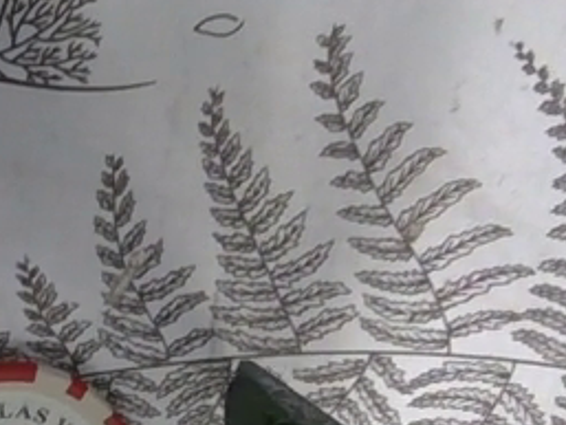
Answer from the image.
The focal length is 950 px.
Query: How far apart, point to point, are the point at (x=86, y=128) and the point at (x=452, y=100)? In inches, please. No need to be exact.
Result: 2
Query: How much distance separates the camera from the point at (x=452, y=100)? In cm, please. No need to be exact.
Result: 15
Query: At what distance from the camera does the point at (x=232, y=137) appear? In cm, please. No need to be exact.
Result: 15
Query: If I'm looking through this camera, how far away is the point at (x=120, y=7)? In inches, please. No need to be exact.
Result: 5
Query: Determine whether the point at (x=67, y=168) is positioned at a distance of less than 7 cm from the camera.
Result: No
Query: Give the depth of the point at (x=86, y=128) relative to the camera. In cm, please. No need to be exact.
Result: 14
